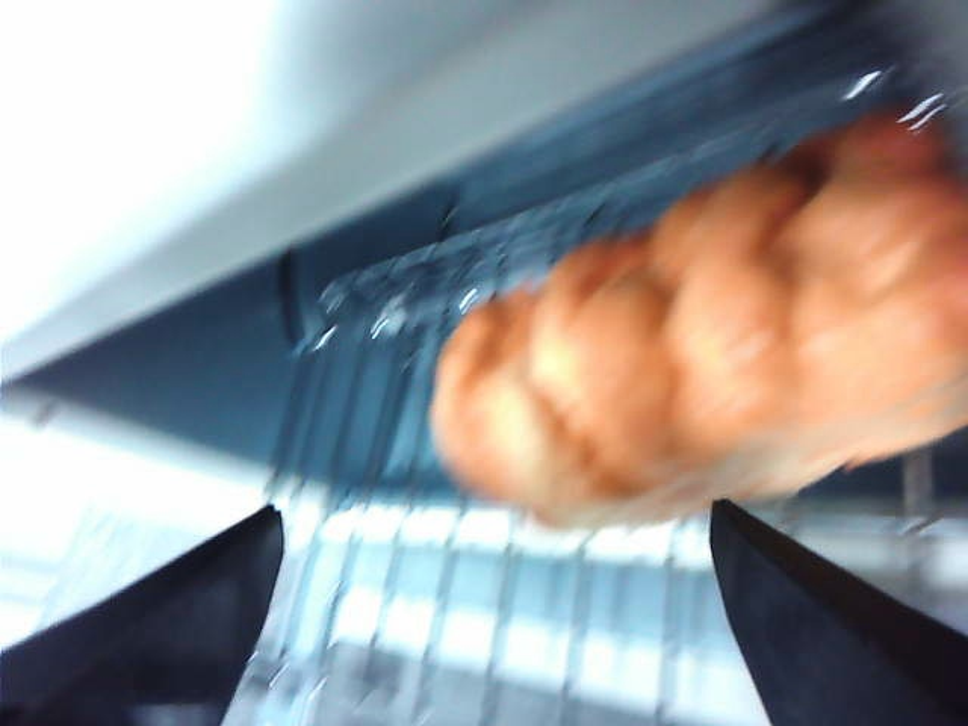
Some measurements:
What planar nudge makes the fingers point straight at the bread (centimetres)? Number only. Positive means right and down.
3.3, -3.3
What's the camera depth reading for the bread (centimetres)? Number only.
10.7
